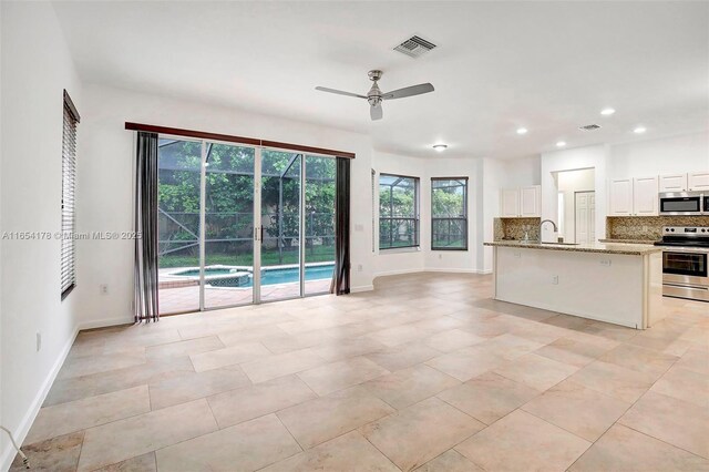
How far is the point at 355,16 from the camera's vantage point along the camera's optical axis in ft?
9.22

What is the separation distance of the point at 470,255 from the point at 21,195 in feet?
27.5

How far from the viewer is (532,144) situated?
7.23 meters

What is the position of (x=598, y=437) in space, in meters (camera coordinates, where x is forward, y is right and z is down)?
(2.08, 1.43, 1.18)

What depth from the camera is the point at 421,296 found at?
6.04 meters

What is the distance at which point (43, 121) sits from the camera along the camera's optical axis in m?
2.63

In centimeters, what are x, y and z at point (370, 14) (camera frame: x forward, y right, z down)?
(279, 13, -174)

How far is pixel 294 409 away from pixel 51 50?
3333 mm

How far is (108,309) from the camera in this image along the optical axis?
434 cm

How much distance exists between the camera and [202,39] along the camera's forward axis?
10.4 feet

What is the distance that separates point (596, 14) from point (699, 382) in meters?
3.00

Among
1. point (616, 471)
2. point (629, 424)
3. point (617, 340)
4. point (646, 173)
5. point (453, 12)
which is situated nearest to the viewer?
point (616, 471)

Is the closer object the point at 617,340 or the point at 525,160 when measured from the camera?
the point at 617,340

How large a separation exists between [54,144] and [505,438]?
401 centimetres

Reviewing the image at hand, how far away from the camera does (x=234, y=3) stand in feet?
8.79

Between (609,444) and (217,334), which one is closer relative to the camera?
(609,444)

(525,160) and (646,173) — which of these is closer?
(646,173)

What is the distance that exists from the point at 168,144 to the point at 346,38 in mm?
3004

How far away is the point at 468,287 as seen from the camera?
22.5 feet

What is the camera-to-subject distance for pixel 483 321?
4.48 m

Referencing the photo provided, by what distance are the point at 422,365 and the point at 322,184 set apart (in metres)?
3.82

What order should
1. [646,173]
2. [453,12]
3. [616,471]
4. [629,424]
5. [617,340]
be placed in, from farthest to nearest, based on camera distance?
[646,173] > [617,340] > [453,12] > [629,424] > [616,471]

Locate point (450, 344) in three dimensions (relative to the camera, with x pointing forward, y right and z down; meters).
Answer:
(3.66, 0.99, 1.12)
